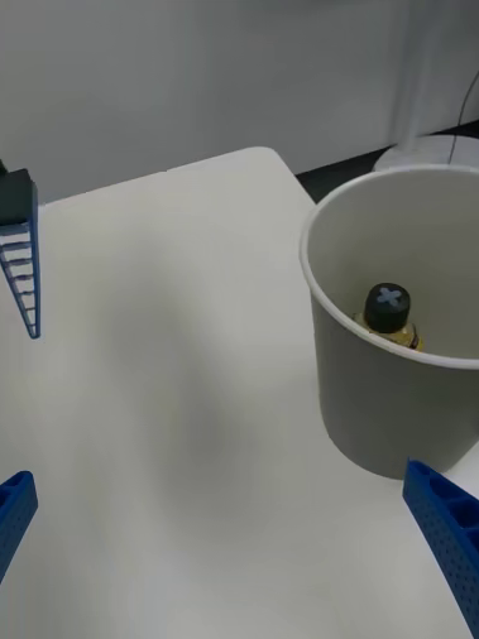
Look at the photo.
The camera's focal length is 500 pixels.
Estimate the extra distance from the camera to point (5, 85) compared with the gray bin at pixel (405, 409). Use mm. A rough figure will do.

1080

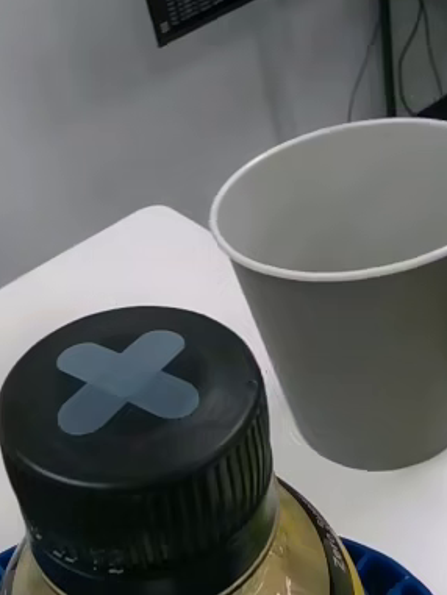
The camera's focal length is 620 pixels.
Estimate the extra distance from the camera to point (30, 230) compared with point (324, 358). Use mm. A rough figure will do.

1382

